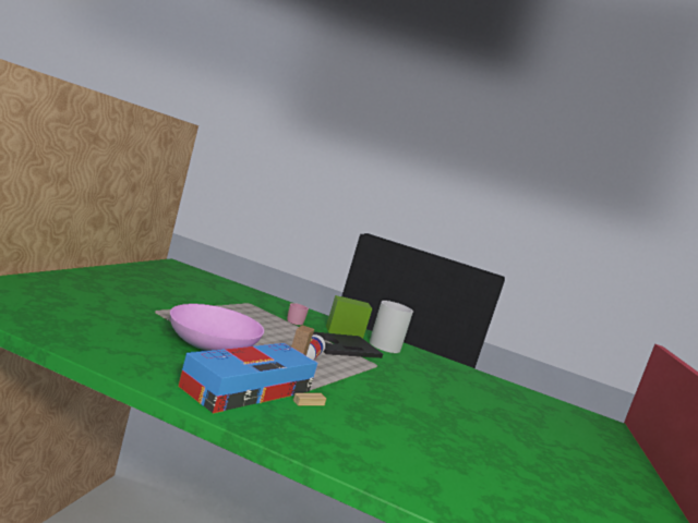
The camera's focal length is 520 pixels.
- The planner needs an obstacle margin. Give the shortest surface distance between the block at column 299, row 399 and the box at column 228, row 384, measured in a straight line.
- 0.5 inches.
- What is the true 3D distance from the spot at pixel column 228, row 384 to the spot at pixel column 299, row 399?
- 6.0 inches.
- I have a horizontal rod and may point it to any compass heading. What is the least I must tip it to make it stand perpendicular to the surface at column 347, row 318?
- 0 deg.
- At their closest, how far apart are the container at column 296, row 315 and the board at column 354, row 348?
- 2.8 inches.
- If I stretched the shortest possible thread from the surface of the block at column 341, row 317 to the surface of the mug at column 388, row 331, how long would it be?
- 0.8 inches.
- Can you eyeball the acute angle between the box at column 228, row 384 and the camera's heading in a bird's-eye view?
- 36 deg.
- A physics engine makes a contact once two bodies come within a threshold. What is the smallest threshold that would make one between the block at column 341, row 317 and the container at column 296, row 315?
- 2.5 inches.
